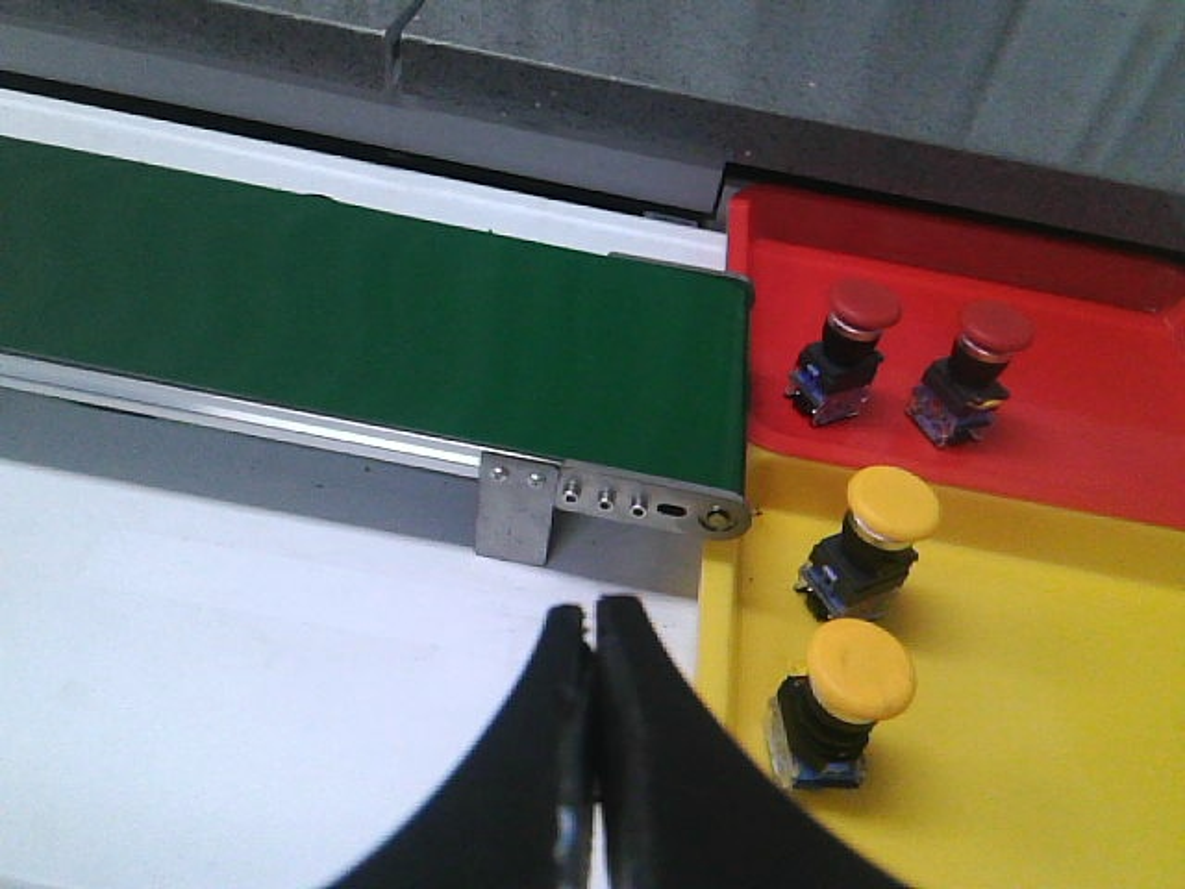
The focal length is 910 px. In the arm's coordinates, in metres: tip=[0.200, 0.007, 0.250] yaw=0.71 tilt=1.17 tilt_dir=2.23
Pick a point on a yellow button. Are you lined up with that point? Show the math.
Yellow button: at (861, 676)
Going straight down, the gripper lands: below the image
Error right in the image ≈ 0.106 m
Error up in the image ≈ 0.105 m
Image right, in the arm's axes = (cos(yaw), sin(yaw)) = (cos(0.71), sin(0.71)) = (0.758, 0.652)
Image up, in the arm's axes = (-sin(yaw), cos(yaw)) = (-0.652, 0.758)
Move = error right · image right + error up · image up = 0.106 · (0.758, 0.652) + 0.105 · (-0.652, 0.758) = (0.012, 0.149) m
Goal = tip + move = (0.200, 0.007) + (0.012, 0.149) = (0.212, 0.156) m
Distance to move = √(0.012² + 0.149²) = 0.149 m
Lined up (within 0.02 m)? 0.149 ≥ 0.02, so no
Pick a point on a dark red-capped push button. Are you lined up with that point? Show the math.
Dark red-capped push button: at (997, 328)
Going straight down, the gripper lands: below the image
Error right in the image ≈ 0.220 m
Error up in the image ≈ 0.303 m
Image right, in the arm's axes = (cos(yaw), sin(yaw)) = (cos(0.71), sin(0.71)) = (0.758, 0.652)
Image up, in the arm's axes = (-sin(yaw), cos(yaw)) = (-0.652, 0.758)
Move = error right · image right + error up · image up = 0.220 · (0.758, 0.652) + 0.303 · (-0.652, 0.758) = (-0.031, 0.373) m
Goal = tip + move = (0.200, 0.007) + (-0.031, 0.373) = (0.169, 0.380) m
Distance to move = √((-0.031)² + 0.373²) = 0.374 m
Lined up (within 0.02 m)? 0.374 ≥ 0.02, so no
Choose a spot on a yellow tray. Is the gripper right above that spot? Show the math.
Yellow tray: at (1030, 769)
Going straight down, the gripper lands: below the image
Error right in the image ≈ 0.201 m
Error up in the image ≈ 0.112 m
Image right, in the arm's axes = (cos(yaw), sin(yaw)) = (cos(0.71), sin(0.71)) = (0.758, 0.652)
Image up, in the arm's axes = (-sin(yaw), cos(yaw)) = (-0.652, 0.758)
Move = error right · image right + error up · image up = 0.201 · (0.758, 0.652) + 0.112 · (-0.652, 0.758) = (0.079, 0.216) m
Goal = tip + move = (0.200, 0.007) + (0.079, 0.216) = (0.279, 0.223) m
Distance to move = √(0.079² + 0.216²) = 0.230 m
Lined up (within 0.02 m)? 0.230 ≥ 0.02, so no
